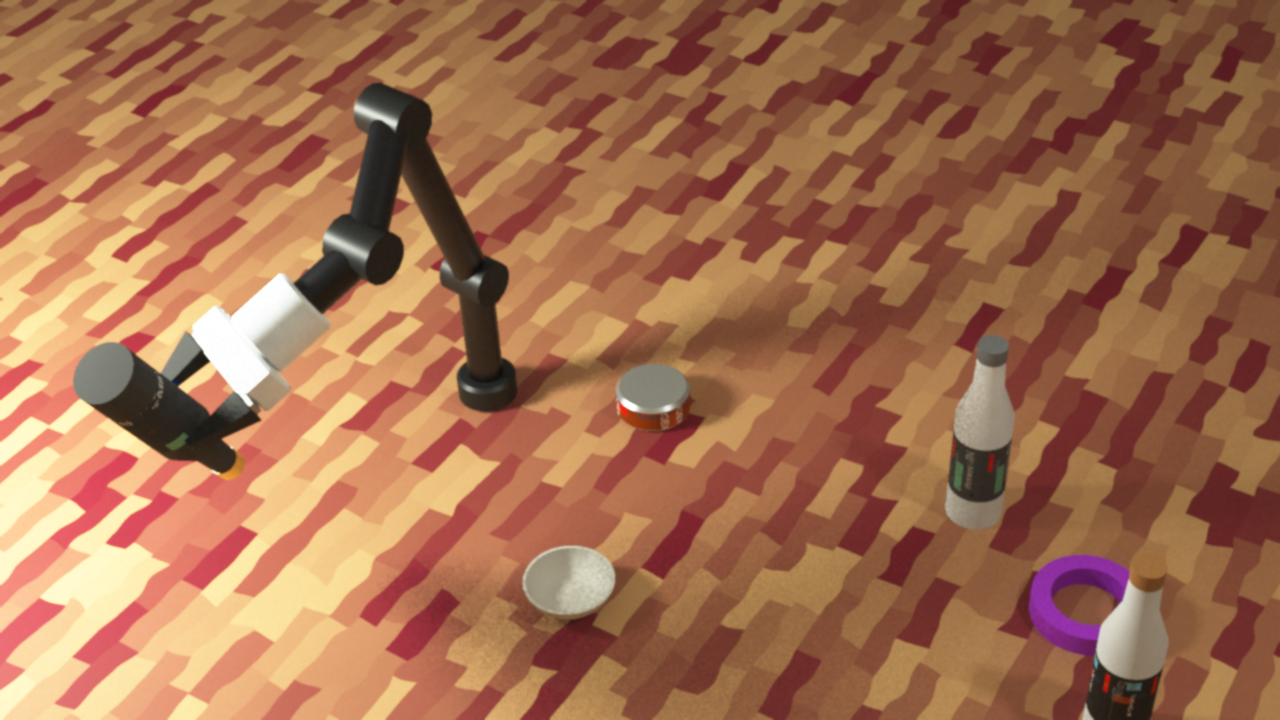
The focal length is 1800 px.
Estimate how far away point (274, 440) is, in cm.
205.3
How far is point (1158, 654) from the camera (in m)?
1.590
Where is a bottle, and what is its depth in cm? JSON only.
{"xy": [149, 407], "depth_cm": 160.6}
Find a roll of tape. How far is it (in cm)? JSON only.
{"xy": [1069, 576], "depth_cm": 183.4}
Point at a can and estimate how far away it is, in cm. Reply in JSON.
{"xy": [653, 397], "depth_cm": 203.4}
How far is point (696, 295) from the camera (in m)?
2.228
